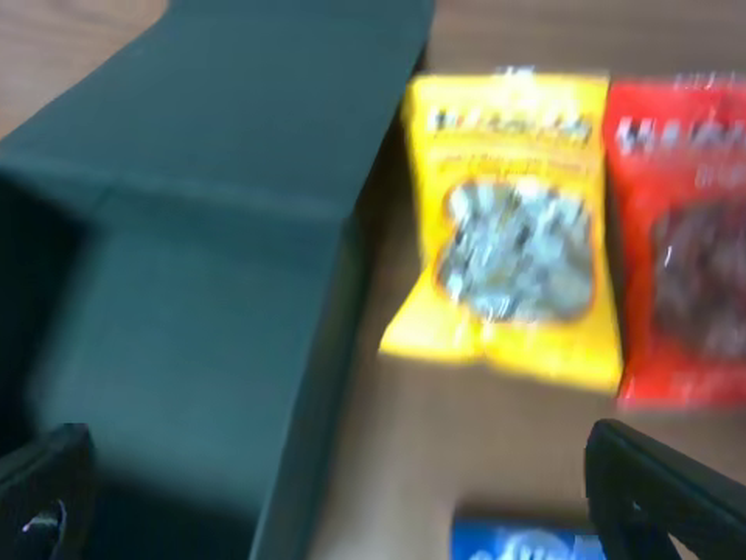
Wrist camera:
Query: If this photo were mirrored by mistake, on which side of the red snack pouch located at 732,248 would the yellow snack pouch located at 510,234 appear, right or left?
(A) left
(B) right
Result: B
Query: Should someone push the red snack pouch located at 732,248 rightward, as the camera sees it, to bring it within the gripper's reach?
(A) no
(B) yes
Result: A
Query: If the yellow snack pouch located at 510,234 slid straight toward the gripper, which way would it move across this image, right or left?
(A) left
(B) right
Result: A
